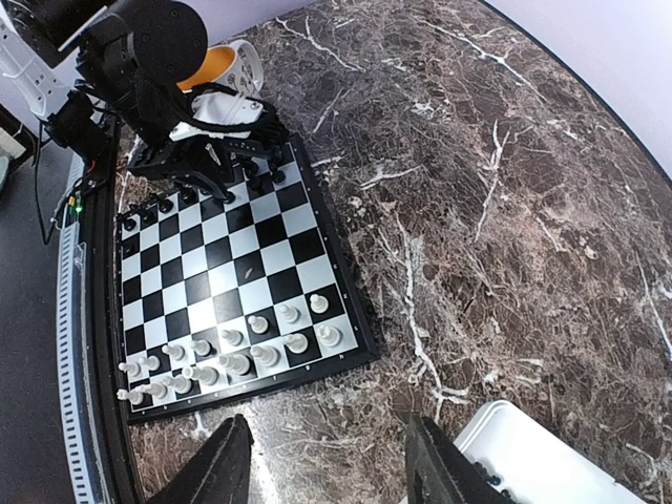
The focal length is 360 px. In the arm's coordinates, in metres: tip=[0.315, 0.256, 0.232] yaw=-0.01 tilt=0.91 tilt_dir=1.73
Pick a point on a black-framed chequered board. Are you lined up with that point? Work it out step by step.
Black-framed chequered board: at (215, 263)
Going straight down, the gripper lands at: (379, 419)
Error right in the image ≈ -0.165 m
Error up in the image ≈ 0.156 m
Image right, in the arm's axes = (cos(yaw), sin(yaw)) = (cos(-0.01), sin(-0.01)) = (1.000, -0.010)
Image up, in the arm's axes = (-sin(yaw), cos(yaw)) = (0.010, 1.000)
Move = error right × image right + error up × image up = -0.165 × (1.000, -0.010) + 0.156 × (0.010, 1.000) = (-0.163, 0.158) m
Goal = tip + move = (0.315, 0.256) + (-0.163, 0.158) = (0.152, 0.414) m
Distance to move = √((-0.163)² + 0.158²) = 0.227 m
Lined up (within 0.02 m)? 0.227 ≥ 0.02, so no
